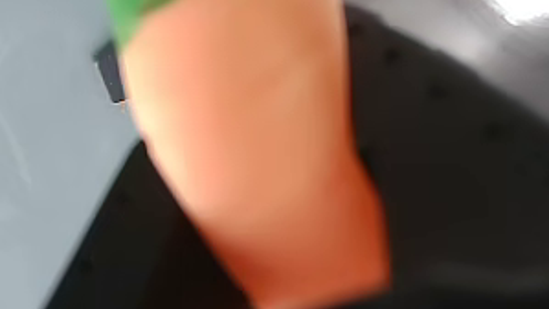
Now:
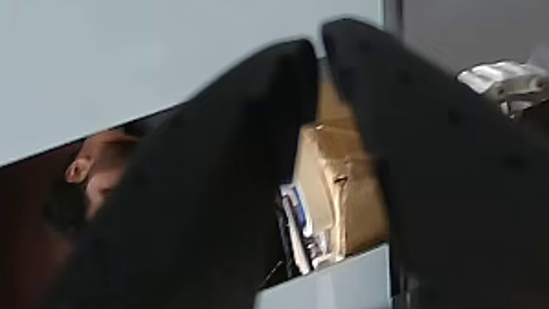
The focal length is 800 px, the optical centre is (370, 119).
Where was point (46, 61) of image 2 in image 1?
out of view
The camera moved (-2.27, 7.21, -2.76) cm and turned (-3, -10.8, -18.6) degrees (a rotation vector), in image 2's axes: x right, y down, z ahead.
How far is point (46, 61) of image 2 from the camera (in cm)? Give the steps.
In image 1: out of view, so can't triangulate
Depth: about 52.6 cm
